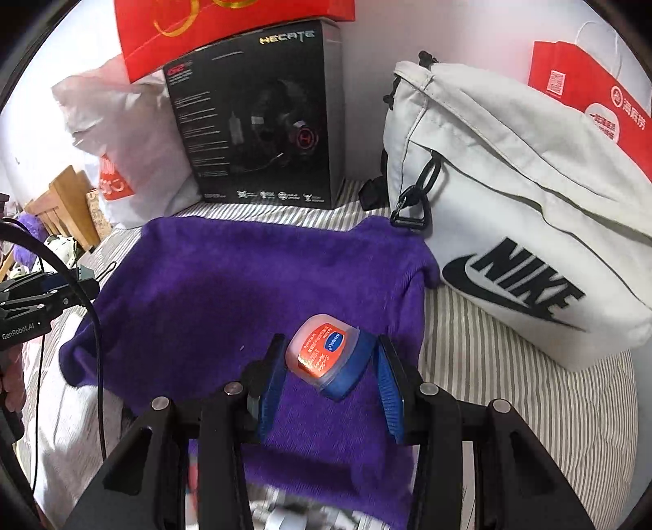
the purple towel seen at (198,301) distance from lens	22.6 centimeters
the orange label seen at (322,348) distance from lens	10.6 centimeters
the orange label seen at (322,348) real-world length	2.4 centimeters
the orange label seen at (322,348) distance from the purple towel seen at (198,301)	17.7 centimeters
